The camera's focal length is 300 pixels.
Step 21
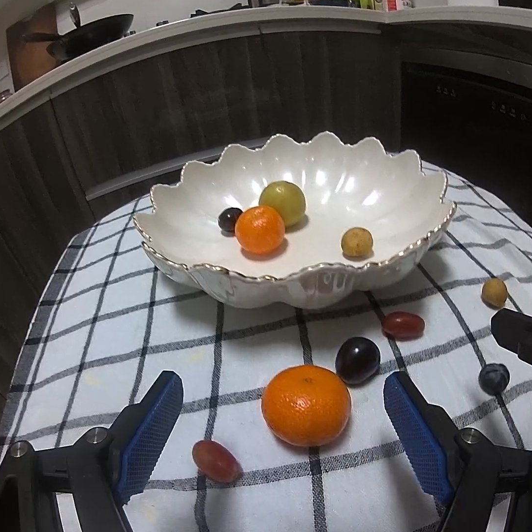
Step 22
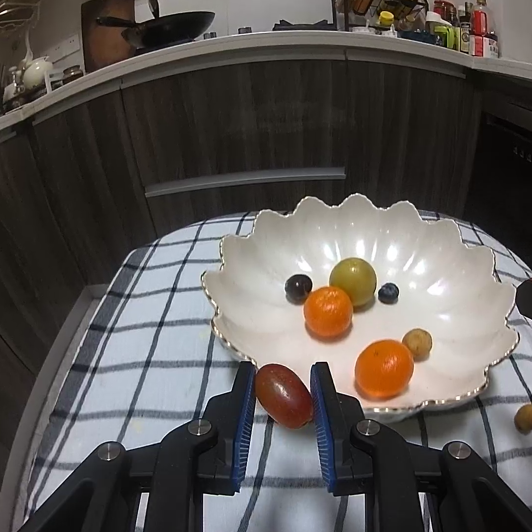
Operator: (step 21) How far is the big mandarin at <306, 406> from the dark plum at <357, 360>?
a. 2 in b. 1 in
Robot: a
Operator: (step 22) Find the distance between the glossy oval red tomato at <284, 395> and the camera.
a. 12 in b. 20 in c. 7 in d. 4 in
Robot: d
